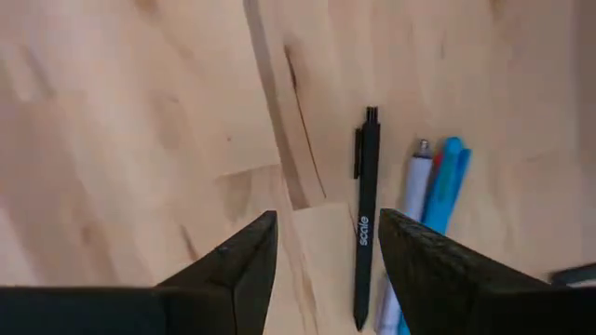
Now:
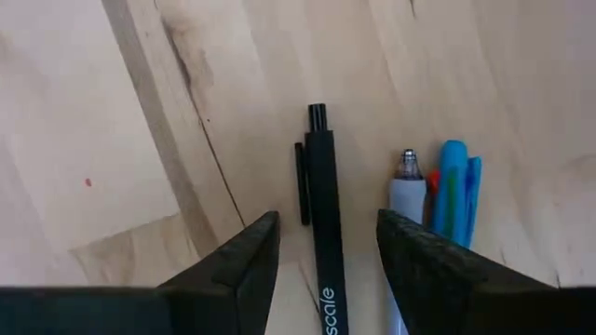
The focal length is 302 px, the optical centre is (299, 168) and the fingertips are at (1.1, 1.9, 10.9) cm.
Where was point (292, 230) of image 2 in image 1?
[346, 179]
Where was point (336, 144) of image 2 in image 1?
[381, 132]
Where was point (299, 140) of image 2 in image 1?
[358, 126]
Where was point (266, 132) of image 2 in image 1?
[338, 116]
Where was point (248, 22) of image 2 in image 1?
[335, 52]
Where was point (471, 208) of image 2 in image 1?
[458, 180]
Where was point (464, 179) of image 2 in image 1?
[457, 162]
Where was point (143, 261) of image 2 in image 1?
[256, 190]
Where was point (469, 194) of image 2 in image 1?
[459, 172]
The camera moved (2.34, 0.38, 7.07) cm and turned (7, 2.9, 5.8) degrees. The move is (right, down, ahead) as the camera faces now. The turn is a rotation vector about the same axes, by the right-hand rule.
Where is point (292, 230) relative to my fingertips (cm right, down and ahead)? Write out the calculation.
Same point in image 1: (346, 179)
Lens distortion: small
With the camera's turn undone = (346, 179) rotated by (-7, -2.9, -5.8) degrees = (334, 212)
Shift in x = 334 - 292 = 42 px
Pixels from centre = 334 - 299 = 35 px
Depth = (focal length · move right - pixels from centre · move ahead) / shift = (302 · 2.34 - 35 · 7.07) / 42 = (706.68 - 247.45) / 42 = 459.23 / 42 = 10.9 cm
Right of the camera = (x - centre x) · depth / focal length = (292 - 299) · 10.9 / 302 = -0.3 cm
Down from the camera = (y - centre y) · depth / focal length = (230 - 168) · 10.9 / 302 = 2.2 cm
From the fingertips = (right, down, depth) - fingertips = (-0.3, 2.2, 10.9) - (1.1, 1.9, 10.9) = (-1.4, 0.3, 0.0) cm
If I closed now, would that point be between the fingertips? yes
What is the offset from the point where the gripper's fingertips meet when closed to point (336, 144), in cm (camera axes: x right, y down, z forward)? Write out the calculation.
Same point in image 1: (381, 132)
Lens distortion: small
With the camera's turn undone = (381, 132) rotated by (-7, -2.9, -5.8) degrees = (362, 162)
Shift in x = 362 - 336 = 26 px
Pixels from centre = 362 - 299 = 63 px
Depth = (focal length · move right - pixels from centre · move ahead) / shift = (302 · 2.34 - 63 · 7.07) / 26 = (706.68 - 445.41) / 26 = 261.27 / 26 = 10.0 cm
Right of the camera = (x - centre x) · depth / focal length = (336 - 299) · 10.0 / 302 = 1.2 cm
Down from the camera = (y - centre y) · depth / focal length = (144 - 168) · 10.0 / 302 = -0.8 cm
From the fingertips = (right, down, depth) - fingertips = (1.2, -0.8, 10.0) - (1.1, 1.9, 10.9) = (0.1, -2.7, -0.9) cm
If I closed now, would that point be between the fingertips? no
